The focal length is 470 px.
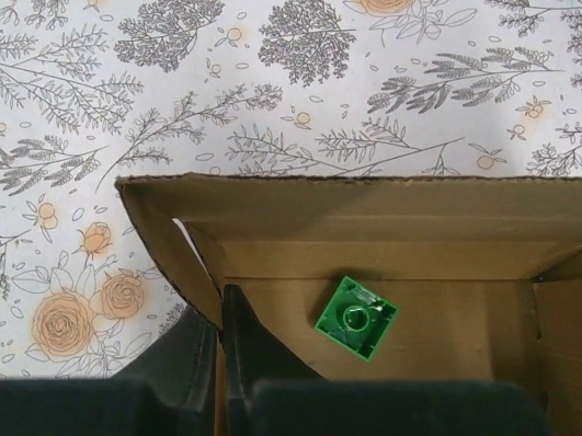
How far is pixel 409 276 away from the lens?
266mm

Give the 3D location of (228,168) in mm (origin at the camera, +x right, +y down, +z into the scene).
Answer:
(-39, -30, 285)

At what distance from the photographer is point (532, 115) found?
0.958 feet

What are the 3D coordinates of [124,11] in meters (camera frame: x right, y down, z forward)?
(-0.111, -0.138, 0.307)

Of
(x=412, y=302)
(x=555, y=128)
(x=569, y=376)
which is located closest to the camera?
(x=569, y=376)

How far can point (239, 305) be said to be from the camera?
0.397ft

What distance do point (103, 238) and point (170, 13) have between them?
0.15 metres

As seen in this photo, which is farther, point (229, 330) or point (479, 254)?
point (479, 254)

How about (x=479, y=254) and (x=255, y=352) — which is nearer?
(x=255, y=352)

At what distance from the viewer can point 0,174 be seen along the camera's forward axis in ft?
0.93

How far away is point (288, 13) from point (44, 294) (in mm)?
233

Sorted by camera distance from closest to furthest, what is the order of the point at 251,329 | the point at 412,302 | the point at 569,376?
the point at 251,329
the point at 569,376
the point at 412,302

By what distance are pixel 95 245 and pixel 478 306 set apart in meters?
0.22

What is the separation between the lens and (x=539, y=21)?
0.30 m

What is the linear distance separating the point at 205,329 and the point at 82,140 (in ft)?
0.76

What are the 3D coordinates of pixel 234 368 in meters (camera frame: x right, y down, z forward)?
(-0.010, 0.027, 0.082)

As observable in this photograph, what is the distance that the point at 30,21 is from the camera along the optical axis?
1.002 ft

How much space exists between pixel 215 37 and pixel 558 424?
28.9cm

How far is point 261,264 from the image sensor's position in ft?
0.83

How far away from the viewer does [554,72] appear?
0.30 m

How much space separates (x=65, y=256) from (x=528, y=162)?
0.28 m

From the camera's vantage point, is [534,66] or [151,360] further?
[534,66]

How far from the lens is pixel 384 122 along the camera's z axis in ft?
0.96
